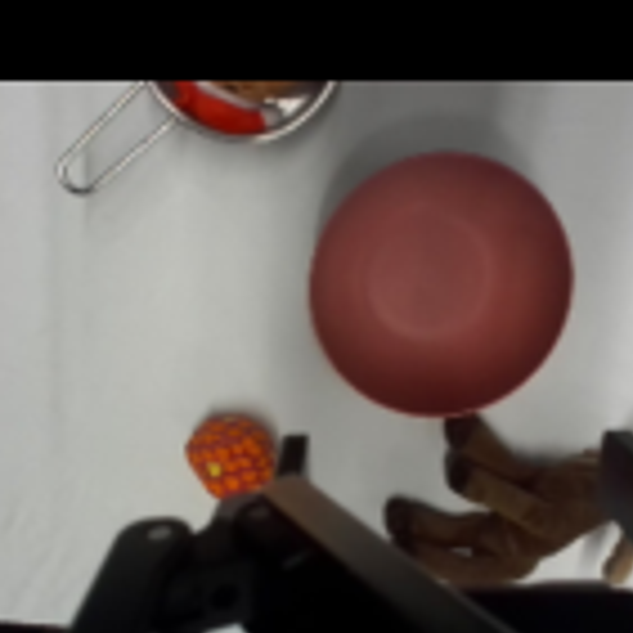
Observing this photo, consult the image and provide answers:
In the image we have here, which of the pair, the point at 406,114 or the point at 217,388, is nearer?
the point at 406,114

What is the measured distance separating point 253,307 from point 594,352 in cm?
27.5

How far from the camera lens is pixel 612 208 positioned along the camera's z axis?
0.405 m

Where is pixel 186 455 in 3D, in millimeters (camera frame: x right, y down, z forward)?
(-101, 110, 422)

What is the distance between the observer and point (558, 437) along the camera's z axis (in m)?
0.438

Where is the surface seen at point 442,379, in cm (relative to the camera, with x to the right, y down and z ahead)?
(9.7, 4.9, 40.9)

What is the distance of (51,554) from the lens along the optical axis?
0.470 meters

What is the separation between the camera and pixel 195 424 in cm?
44.5

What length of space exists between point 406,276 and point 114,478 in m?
0.294

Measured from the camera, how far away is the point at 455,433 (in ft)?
1.395

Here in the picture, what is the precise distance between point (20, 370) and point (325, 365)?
24.1cm

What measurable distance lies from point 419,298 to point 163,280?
0.642ft

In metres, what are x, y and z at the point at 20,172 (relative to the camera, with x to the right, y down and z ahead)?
(-0.211, -0.102, 0.414)

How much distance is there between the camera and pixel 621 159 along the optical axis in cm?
39.9

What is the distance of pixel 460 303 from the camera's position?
0.418 m

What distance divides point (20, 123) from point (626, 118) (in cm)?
43.0

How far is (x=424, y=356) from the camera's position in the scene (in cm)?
42.1

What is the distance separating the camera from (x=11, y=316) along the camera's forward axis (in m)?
0.433

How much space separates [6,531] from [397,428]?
1.139 ft

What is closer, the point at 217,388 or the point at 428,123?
the point at 428,123
